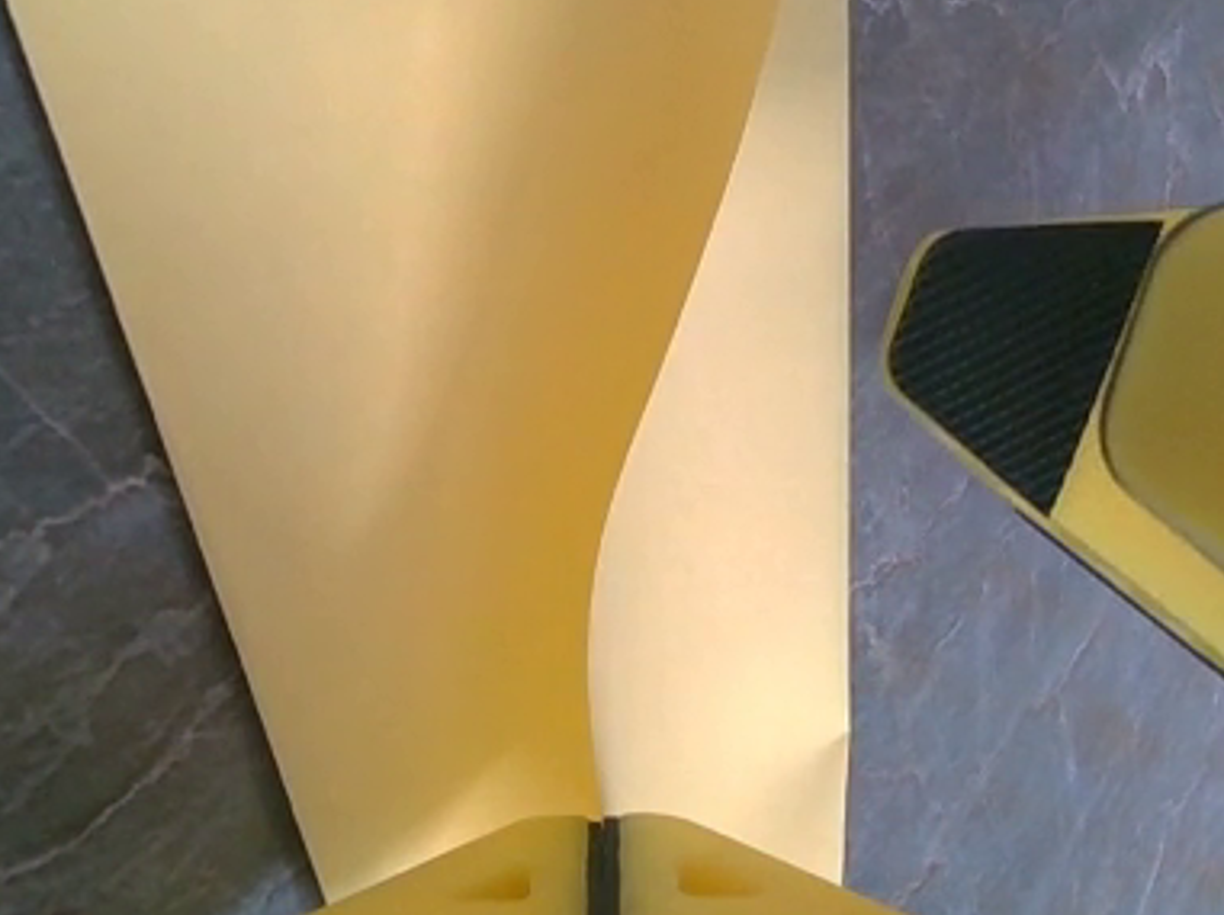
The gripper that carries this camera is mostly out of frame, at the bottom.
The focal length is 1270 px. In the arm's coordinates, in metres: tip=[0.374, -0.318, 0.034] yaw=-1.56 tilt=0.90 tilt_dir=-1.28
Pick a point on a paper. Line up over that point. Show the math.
Paper: pixel (454, 120)
Going straight down, the gripper lands at: (434, 801)
Offset right in the picture ≈ 0.005 m
Offset up in the picture ≈ 0.055 m
Picture right, in the arm's axes = (cos(yaw), sin(yaw)) = (cos(-1.56), sin(-1.56)) = (0.011, -1.000)
Picture up, in the arm's axes = (-sin(yaw), cos(yaw)) = (1.000, 0.011)
Move = offset right × picture right + offset up × picture up = 0.005 × (0.011, -1.000) + 0.055 × (1.000, 0.011) = (0.055, -0.004) m
Target = tip + move = (0.374, -0.318) + (0.055, -0.004) = (0.429, -0.322) m
Length of the move = √(0.055² + (-0.004)²) = 0.055 m
Lined up before the move (within 0.02 m)? 0.055 ≥ 0.02, so no
